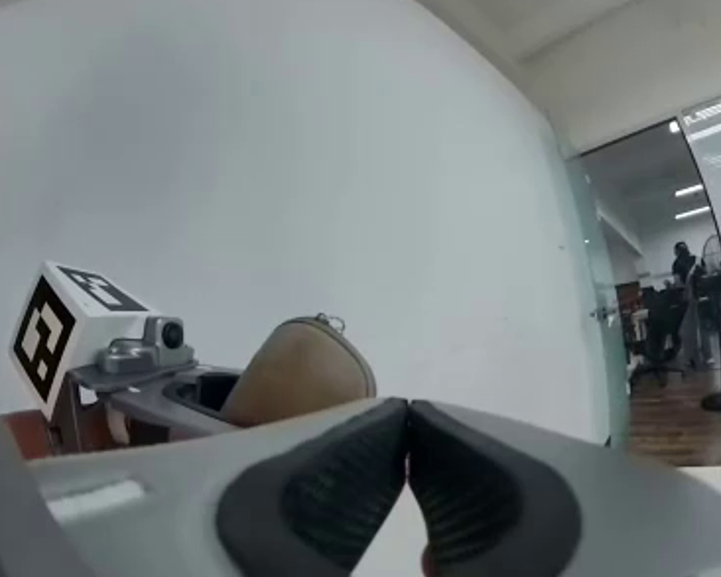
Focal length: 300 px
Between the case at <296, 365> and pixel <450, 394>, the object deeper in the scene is pixel <450, 394>.
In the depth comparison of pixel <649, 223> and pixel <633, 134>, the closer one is pixel <633, 134>.
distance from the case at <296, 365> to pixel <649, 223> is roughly 324 cm
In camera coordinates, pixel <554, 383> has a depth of 114 cm.
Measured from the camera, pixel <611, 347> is 166 cm away.
